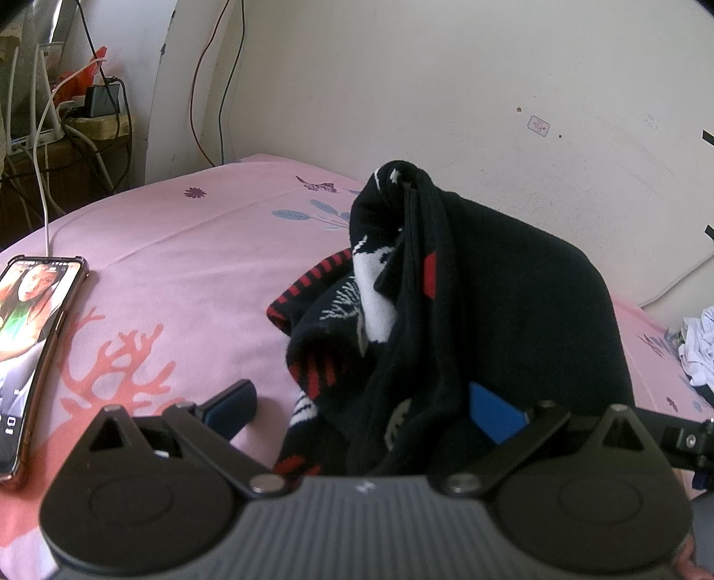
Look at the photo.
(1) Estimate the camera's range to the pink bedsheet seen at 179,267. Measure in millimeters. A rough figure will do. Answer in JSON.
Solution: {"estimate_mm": 215}
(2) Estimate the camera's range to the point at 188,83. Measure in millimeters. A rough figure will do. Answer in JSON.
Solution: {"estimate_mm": 430}
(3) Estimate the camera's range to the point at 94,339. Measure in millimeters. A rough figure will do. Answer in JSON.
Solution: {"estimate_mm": 143}
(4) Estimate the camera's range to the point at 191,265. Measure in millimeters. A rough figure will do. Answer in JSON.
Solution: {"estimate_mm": 222}
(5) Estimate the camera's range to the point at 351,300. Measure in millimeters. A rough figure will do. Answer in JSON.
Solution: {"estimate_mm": 152}
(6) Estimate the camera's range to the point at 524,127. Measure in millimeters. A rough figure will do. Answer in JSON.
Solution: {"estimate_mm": 423}
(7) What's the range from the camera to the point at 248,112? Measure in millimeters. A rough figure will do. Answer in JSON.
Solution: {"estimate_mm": 504}
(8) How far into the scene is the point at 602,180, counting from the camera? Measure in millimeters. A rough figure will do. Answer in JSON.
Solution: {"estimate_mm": 422}
